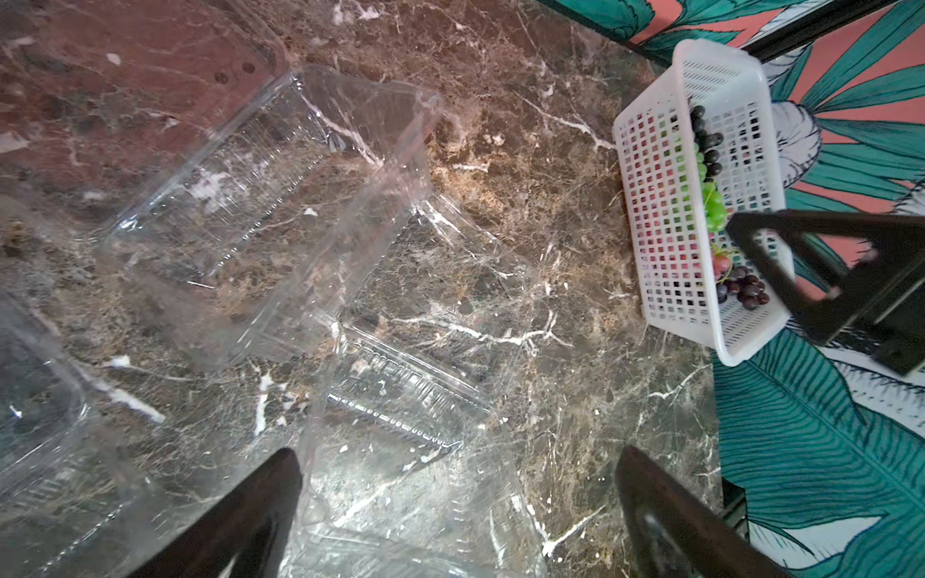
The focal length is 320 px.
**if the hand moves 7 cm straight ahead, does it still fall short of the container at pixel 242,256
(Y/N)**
Y

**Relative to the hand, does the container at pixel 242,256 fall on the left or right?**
left

